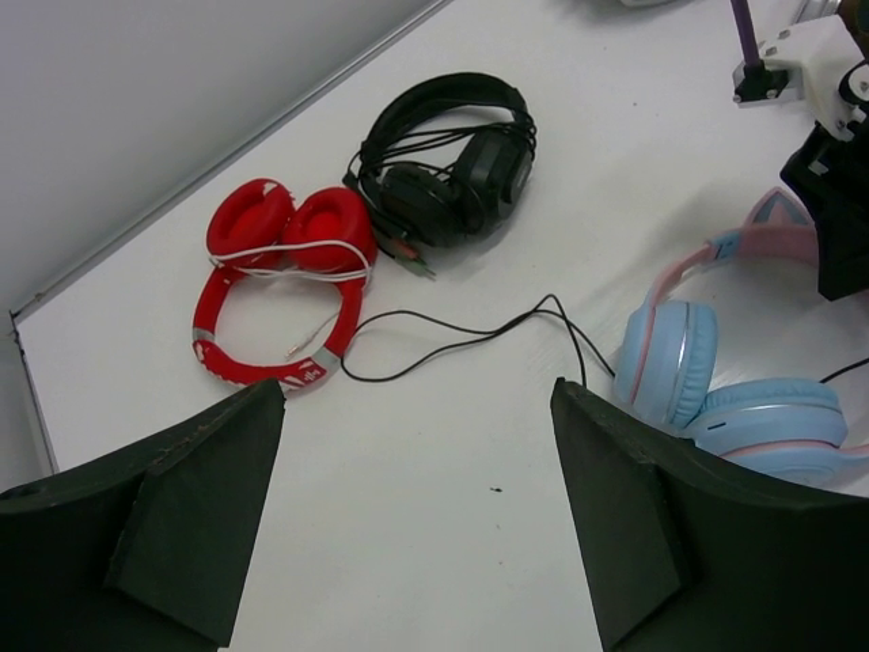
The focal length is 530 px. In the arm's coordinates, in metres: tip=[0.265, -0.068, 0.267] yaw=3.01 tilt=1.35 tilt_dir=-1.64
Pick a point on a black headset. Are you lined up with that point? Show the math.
Black headset: at (429, 204)
Spot straight below the gripper: (533, 515)
Gap right in the image: about -0.053 m
Gap up in the image: about 0.228 m
Image right, in the arm's axes = (cos(yaw), sin(yaw)) = (cos(3.01), sin(3.01)) = (-0.991, 0.131)
Image up, in the arm's axes = (-sin(yaw), cos(yaw)) = (-0.131, -0.991)
Move = gap right * image right + gap up * image up = -0.053 * (-0.991, 0.131) + 0.228 * (-0.131, -0.991) = (0.023, -0.233) m
Target = tip + move = (0.265, -0.068) + (0.023, -0.233) = (0.288, -0.301) m
Distance to move = sqrt(0.023^2 + (-0.233)^2) = 0.234 m
Lined up (within 0.02 m)? 0.234 >= 0.02, so no
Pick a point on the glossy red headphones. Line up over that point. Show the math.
Glossy red headphones: at (258, 231)
Spot straight below the gripper: (533, 515)
Gap right in the image: about -0.213 m
Gap up in the image: about 0.239 m
Image right, in the arm's axes = (cos(yaw), sin(yaw)) = (cos(3.01), sin(3.01)) = (-0.991, 0.131)
Image up, in the arm's axes = (-sin(yaw), cos(yaw)) = (-0.131, -0.991)
Move = gap right * image right + gap up * image up = -0.213 * (-0.991, 0.131) + 0.239 * (-0.131, -0.991) = (0.180, -0.265) m
Target = tip + move = (0.265, -0.068) + (0.180, -0.265) = (0.445, -0.333) m
Distance to move = sqrt(0.180^2 + (-0.265)^2) = 0.320 m
Lined up before moving (within 0.02 m)? 0.320 >= 0.02, so no
